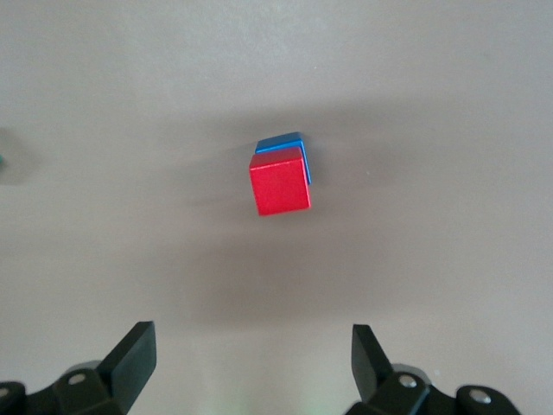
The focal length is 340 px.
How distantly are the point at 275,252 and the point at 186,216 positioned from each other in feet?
0.40

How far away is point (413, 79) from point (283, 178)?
186 millimetres

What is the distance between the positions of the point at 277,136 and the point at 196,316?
28.1 cm

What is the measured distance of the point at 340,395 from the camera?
0.54m

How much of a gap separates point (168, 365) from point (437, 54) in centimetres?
55.3

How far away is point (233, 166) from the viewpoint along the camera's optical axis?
0.39m

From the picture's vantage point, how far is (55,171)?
0.39 meters

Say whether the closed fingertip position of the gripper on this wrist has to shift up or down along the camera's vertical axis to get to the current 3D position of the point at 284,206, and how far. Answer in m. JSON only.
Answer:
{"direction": "up", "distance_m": 0.062}

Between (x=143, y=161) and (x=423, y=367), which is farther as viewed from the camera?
(x=423, y=367)

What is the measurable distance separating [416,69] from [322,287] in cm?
29.0

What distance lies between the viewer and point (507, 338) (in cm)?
49.6

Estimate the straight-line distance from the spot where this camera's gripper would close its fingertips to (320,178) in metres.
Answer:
0.26

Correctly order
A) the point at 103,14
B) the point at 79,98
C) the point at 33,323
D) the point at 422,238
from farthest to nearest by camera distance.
1. the point at 33,323
2. the point at 422,238
3. the point at 79,98
4. the point at 103,14

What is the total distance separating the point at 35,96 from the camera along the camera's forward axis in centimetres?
36.1

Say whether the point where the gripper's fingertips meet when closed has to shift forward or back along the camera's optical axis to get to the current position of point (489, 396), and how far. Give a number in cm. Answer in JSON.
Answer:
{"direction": "back", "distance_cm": 7.0}

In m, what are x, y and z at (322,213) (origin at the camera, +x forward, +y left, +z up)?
(0.416, -0.055, -0.005)

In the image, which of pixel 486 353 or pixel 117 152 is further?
pixel 486 353

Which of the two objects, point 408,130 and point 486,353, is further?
point 486,353

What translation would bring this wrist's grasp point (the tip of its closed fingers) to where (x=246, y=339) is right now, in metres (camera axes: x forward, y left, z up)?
(0.331, 0.037, -0.134)

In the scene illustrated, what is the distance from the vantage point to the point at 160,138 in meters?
0.38

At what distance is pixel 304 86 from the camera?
0.36 meters

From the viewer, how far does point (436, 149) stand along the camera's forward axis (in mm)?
385

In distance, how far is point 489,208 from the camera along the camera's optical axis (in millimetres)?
414

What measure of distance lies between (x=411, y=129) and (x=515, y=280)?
10.62 inches

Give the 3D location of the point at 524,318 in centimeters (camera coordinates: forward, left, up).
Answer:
(48.1, -35.8, -15.9)

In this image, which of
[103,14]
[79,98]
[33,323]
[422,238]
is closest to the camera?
[103,14]

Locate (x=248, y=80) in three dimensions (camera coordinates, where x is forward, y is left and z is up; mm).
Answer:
(356, 32, 137)
